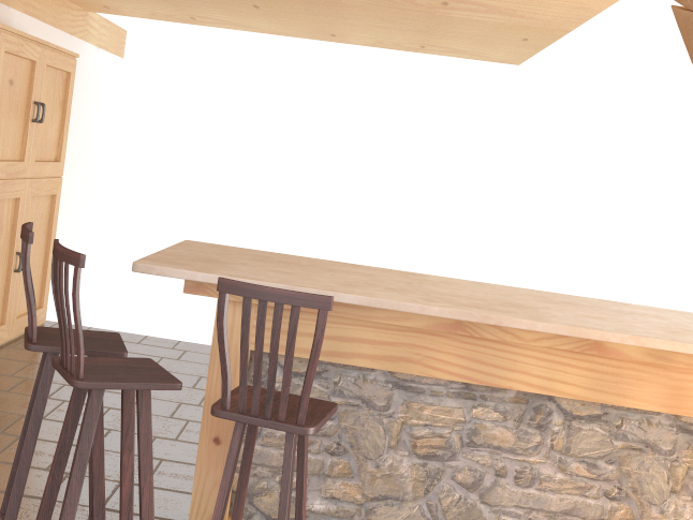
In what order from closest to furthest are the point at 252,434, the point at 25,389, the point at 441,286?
the point at 252,434 < the point at 441,286 < the point at 25,389

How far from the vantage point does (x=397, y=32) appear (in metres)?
8.80

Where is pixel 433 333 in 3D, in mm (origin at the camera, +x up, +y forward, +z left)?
(-300, 3934, -353)

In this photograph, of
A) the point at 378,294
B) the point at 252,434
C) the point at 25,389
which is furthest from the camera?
the point at 25,389

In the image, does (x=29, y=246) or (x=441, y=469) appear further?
(x=441, y=469)

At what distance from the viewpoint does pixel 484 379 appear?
155 inches

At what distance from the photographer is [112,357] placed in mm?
3840

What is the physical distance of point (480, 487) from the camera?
405 cm

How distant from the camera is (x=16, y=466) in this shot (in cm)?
420

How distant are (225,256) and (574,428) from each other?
67.3 inches

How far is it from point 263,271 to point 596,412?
1.49 m

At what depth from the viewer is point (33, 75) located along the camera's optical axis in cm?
711

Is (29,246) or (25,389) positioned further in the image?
(25,389)

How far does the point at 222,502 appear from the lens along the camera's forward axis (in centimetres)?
340

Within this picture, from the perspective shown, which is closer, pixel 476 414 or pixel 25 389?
pixel 476 414

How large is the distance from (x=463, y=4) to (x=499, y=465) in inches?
158

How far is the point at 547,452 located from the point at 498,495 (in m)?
0.27

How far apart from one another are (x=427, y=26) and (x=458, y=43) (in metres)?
0.88

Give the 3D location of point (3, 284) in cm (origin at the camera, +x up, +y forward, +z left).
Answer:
(-19, 724, 266)

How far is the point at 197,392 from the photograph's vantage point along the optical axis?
22.3ft

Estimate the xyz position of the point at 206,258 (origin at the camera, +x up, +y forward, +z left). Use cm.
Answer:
(0, 425, 63)

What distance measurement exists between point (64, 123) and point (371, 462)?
16.9 feet

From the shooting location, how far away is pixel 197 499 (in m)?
4.02
